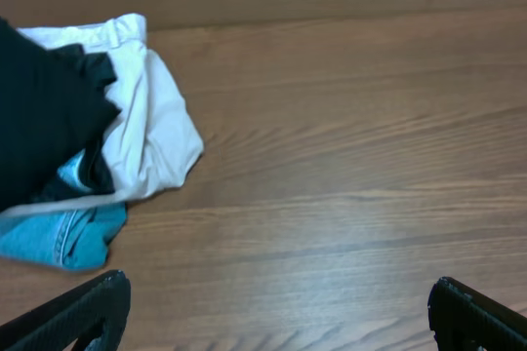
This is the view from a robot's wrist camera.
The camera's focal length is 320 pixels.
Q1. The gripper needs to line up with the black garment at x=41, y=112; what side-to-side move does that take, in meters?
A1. left by 0.26 meters

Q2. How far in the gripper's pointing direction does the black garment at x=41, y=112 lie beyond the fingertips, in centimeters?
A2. roughly 26 centimeters

